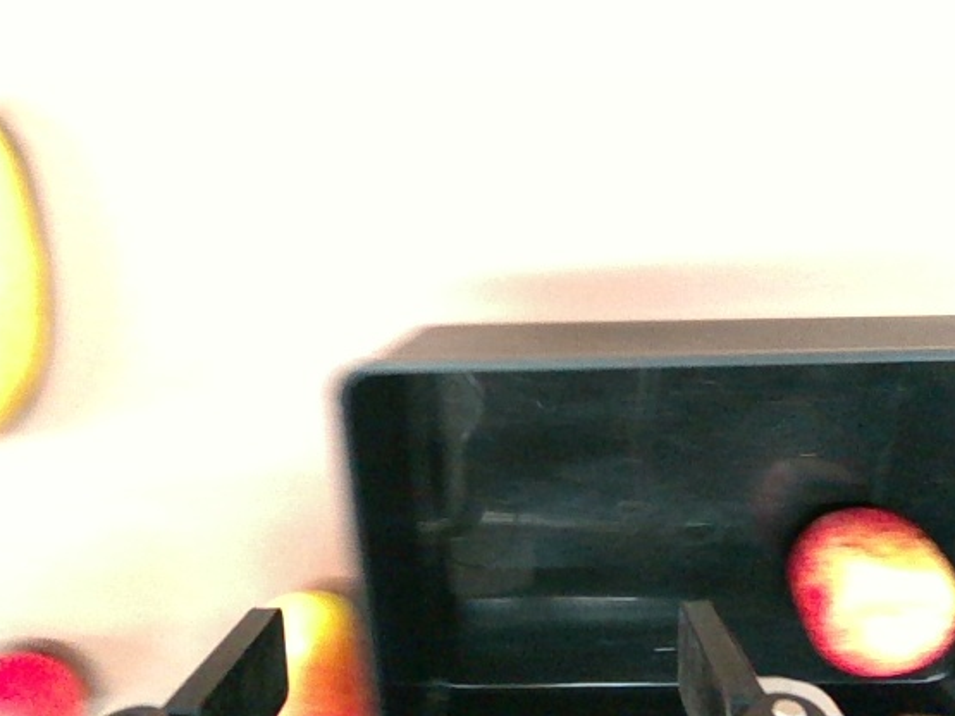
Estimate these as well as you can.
Which way should the apple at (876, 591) be pushed to move it toward the middle of the photo, right or left?
left
If you push the apple toward the centre of the photo, on which side of it are you, left or right?
right
